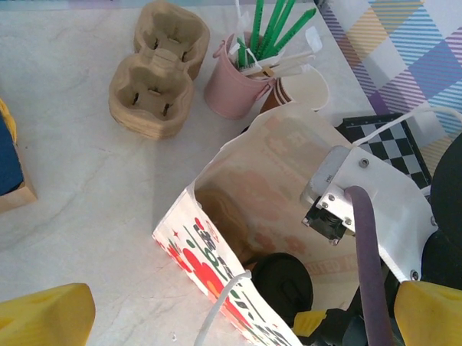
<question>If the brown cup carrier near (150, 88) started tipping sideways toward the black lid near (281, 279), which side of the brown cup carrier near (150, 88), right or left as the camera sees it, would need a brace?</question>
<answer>right</answer>
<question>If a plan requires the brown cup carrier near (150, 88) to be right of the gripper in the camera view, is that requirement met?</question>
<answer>no</answer>
